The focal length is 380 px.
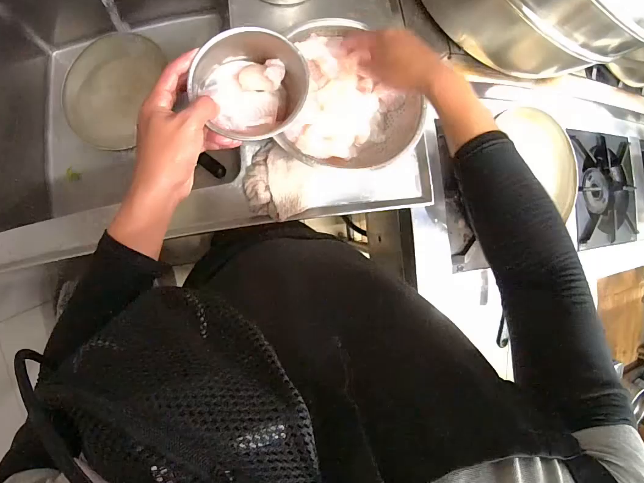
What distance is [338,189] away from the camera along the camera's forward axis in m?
0.546

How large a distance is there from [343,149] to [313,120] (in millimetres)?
57

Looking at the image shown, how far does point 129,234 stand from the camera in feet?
0.990

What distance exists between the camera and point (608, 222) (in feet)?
2.650

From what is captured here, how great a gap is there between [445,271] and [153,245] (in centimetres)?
55.0

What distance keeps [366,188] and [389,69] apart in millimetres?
212

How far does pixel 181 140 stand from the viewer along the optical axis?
304mm

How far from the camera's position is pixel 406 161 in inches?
22.67

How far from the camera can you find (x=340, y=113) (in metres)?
0.494

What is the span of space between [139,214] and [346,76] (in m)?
0.341

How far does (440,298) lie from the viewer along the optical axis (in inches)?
27.56

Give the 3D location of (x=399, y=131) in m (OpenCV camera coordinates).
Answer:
(0.109, -0.158, 0.515)

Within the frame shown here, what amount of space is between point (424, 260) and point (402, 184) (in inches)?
7.28

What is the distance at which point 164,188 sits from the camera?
0.307m

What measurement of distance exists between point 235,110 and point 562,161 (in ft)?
2.151

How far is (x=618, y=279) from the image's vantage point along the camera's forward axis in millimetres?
1735

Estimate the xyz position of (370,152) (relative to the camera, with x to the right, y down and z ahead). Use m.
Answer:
(0.066, -0.124, 0.510)

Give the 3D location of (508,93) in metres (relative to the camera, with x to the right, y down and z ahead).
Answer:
(0.501, -0.408, 0.876)
